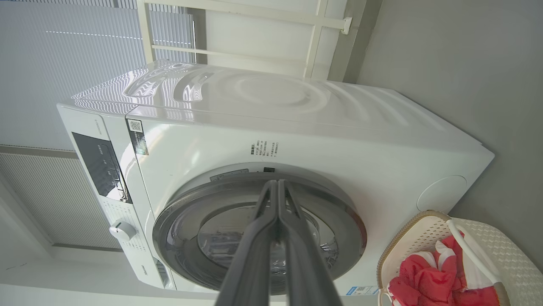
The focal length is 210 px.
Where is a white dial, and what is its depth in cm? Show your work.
Location: (121, 230)
Edges: (114, 222), (130, 238)
Size in the image = √((130 - 114)² + (238 - 222)²) = 23 px
Actual size ≈ 5.8 cm
Depth = focal length · actual size / size in the image = 210 · 5.8 / 23 = 53.0 cm
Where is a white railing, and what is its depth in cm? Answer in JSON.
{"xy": [317, 20], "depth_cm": 102.5}
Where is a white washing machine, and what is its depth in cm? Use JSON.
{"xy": [187, 132], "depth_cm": 36.7}
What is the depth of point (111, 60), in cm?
117.1
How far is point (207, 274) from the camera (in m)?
0.56
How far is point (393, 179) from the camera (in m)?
0.42
